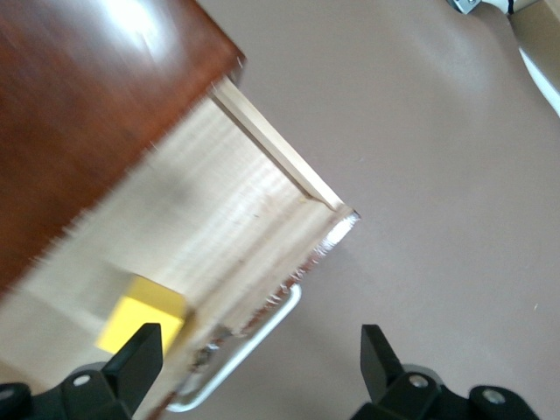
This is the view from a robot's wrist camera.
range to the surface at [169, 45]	0.205 m
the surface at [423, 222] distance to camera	0.494 m
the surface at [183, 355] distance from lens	0.287 m
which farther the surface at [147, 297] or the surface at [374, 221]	the surface at [374, 221]
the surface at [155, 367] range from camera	0.146 m
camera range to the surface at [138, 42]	0.202 m
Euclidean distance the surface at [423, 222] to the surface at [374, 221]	0.079 m
